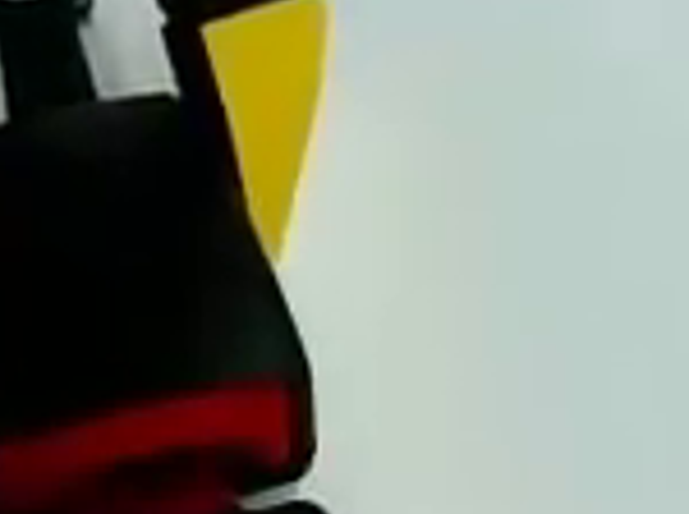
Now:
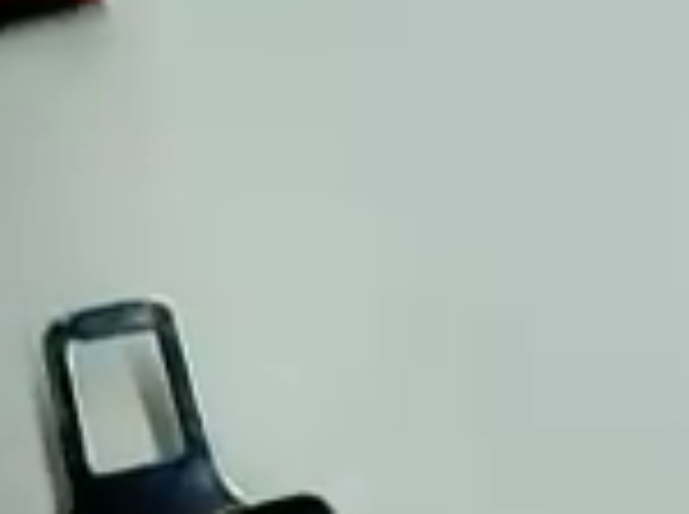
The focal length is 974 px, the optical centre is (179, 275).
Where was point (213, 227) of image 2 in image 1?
out of view
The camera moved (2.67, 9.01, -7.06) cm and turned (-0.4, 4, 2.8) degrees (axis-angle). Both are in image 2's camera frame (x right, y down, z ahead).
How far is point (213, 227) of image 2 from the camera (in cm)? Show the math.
In image 1: out of view, so can't triangulate
Estimated depth ≈ 17.9 cm
